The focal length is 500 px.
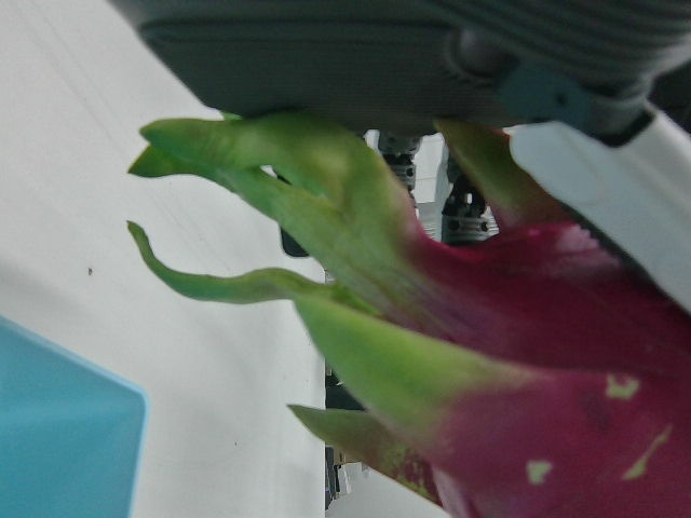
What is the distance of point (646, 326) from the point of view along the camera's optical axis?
0.089m

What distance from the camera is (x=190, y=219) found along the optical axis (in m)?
0.597

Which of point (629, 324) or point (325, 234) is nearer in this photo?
point (629, 324)

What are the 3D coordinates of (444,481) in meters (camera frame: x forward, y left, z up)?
(0.124, -0.024, -0.056)

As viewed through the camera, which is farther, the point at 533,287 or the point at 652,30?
the point at 533,287

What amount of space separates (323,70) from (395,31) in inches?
0.77

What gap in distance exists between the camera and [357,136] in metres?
0.125

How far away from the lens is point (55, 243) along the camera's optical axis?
0.374 m

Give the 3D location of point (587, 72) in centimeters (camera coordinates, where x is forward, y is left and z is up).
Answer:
(6.1, -3.0, 2.3)

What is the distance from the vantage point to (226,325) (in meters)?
0.675

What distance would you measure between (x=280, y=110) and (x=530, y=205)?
0.203 ft

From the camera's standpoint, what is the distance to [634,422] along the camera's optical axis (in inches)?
3.30

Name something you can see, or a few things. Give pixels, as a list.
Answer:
- bin [54,431]

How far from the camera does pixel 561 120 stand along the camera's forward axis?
2.89 inches

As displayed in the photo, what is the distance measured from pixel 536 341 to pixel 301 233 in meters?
0.060

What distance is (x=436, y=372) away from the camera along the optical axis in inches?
3.65

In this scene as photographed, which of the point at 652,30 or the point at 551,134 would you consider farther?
the point at 551,134

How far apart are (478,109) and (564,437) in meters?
0.068
